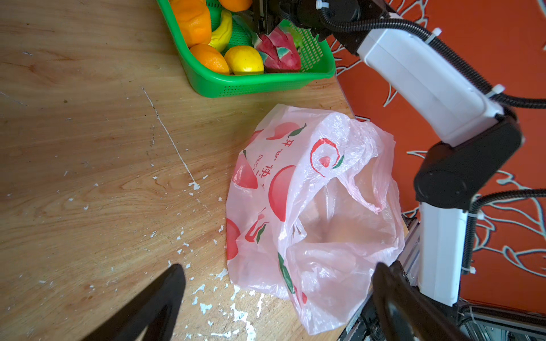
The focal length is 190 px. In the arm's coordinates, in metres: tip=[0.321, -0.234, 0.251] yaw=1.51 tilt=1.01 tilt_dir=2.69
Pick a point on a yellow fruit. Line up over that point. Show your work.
Yellow fruit: at (243, 58)
Where the gripper would land: (191, 264)
Offset right in the image ~ 0.022 m
Offset up in the image ~ 0.320 m
Image right, in the arm's axes = (cos(yaw), sin(yaw)) = (cos(1.51), sin(1.51)) = (0.061, 0.998)
Image up, in the arm's axes = (-sin(yaw), cos(yaw)) = (-0.998, 0.061)
Move = offset right * image right + offset up * image up = 0.022 * (0.061, 0.998) + 0.320 * (-0.998, 0.061) = (-0.318, 0.041) m
Goal = tip + move = (0.321, -0.234) + (-0.318, 0.041) = (0.003, -0.193) m
Length of the move = sqrt((-0.318)**2 + 0.041**2) = 0.321 m
Already lined up (within 0.02 m)? 0.321 >= 0.02, so no
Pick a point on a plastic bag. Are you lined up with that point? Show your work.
Plastic bag: at (313, 222)
Where the gripper would land: (191, 264)
Offset right in the image ~ 0.238 m
Offset up in the image ~ 0.075 m
Image right, in the arm's axes = (cos(yaw), sin(yaw)) = (cos(1.51), sin(1.51)) = (0.061, 0.998)
Image up, in the arm's axes = (-sin(yaw), cos(yaw)) = (-0.998, 0.061)
Move = offset right * image right + offset up * image up = 0.238 * (0.061, 0.998) + 0.075 * (-0.998, 0.061) = (-0.060, 0.242) m
Goal = tip + move = (0.321, -0.234) + (-0.060, 0.242) = (0.261, 0.008) m
Length of the move = sqrt((-0.060)**2 + 0.242**2) = 0.249 m
Lined up (within 0.02 m)? 0.249 >= 0.02, so no
